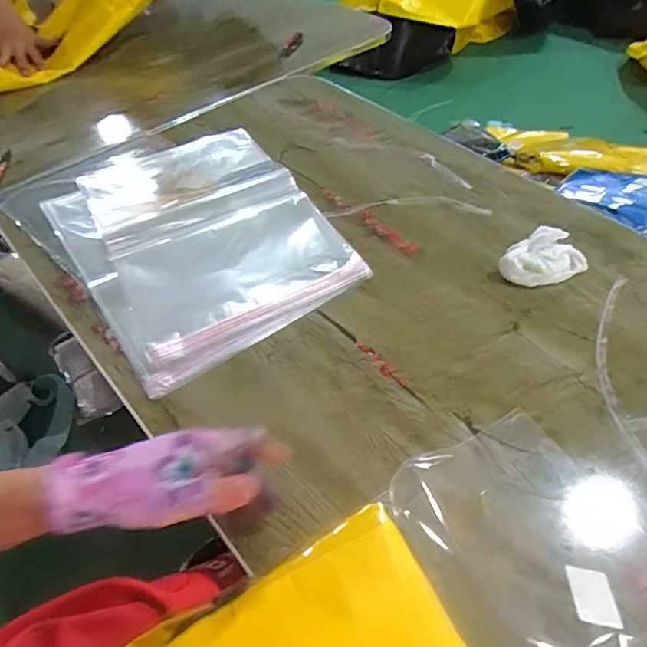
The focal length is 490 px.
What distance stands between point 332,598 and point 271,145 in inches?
27.60

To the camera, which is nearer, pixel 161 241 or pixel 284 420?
pixel 284 420

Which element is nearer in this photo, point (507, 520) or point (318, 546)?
point (318, 546)

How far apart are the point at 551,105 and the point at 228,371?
1.827 metres

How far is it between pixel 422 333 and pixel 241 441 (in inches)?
9.98

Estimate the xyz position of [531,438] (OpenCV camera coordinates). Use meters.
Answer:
(0.191, 0.106, 0.448)

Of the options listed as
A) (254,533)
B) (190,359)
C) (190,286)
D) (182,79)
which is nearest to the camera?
(254,533)

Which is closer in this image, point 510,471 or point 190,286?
point 510,471

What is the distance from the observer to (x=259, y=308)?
558 mm

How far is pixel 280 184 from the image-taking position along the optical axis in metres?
0.701

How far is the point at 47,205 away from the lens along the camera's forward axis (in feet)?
2.225

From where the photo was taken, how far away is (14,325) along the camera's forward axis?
3.890ft

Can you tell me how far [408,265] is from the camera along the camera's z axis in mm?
604

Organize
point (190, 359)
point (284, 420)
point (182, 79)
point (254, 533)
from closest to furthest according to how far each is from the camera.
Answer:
1. point (254, 533)
2. point (284, 420)
3. point (190, 359)
4. point (182, 79)

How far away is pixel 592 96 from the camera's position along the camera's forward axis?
1.832 meters

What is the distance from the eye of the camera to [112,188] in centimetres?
70.4

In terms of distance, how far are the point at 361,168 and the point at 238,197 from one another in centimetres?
19.2

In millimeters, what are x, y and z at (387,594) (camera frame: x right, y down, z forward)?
(39, 166, 300)

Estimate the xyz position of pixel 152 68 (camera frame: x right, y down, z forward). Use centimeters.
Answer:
(-34.6, -51.7, 99.2)

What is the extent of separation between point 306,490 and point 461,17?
85.03 inches

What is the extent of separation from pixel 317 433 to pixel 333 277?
0.204 m

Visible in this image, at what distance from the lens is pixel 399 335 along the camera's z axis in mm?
534

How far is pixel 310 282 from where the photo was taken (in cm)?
58.3
